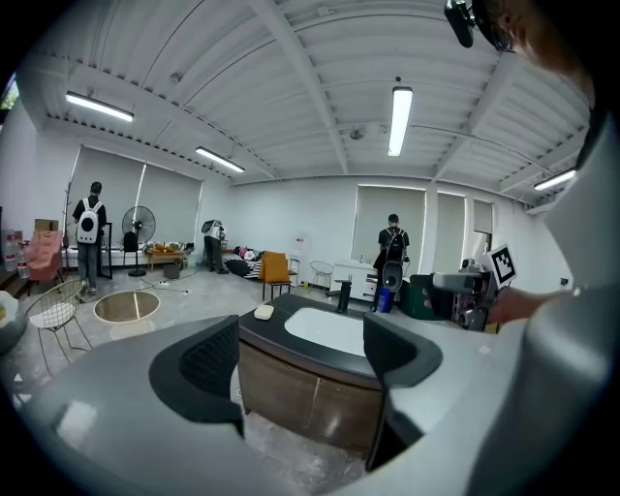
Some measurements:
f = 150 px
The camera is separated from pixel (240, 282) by 3.14 m.
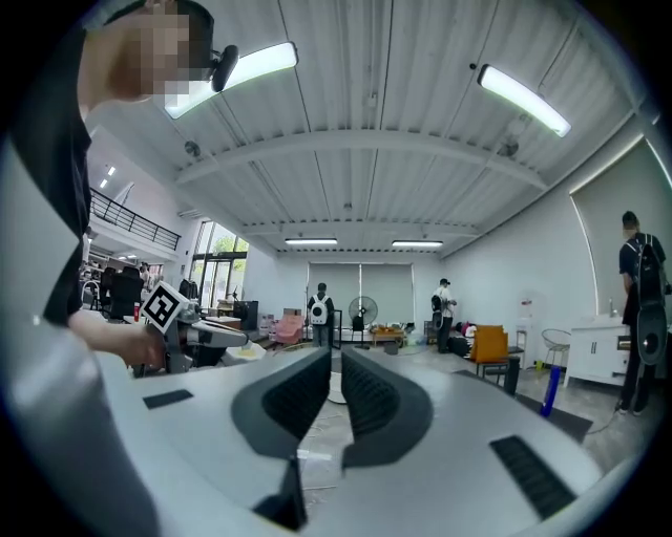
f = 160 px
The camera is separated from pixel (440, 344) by 3.29 m.
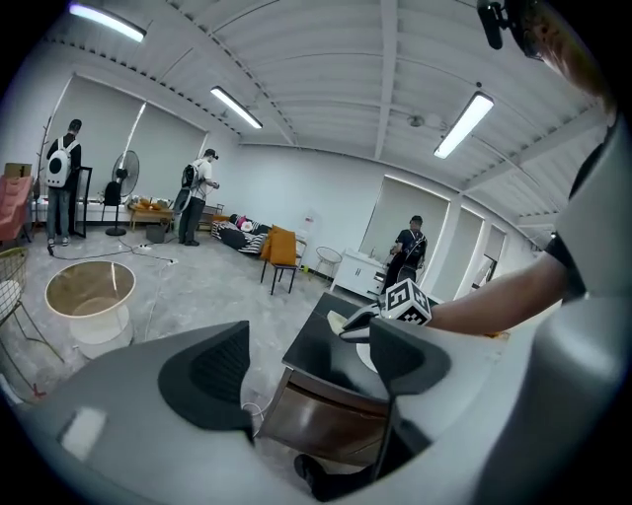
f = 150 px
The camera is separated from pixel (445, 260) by 2.64 m.
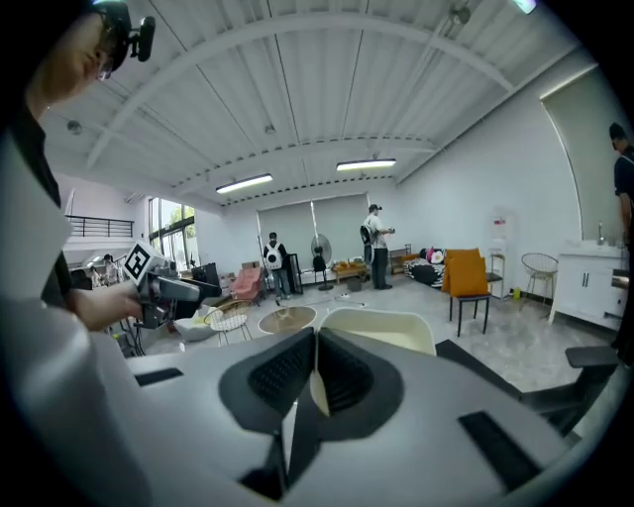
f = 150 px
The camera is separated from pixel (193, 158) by 1.83 m.
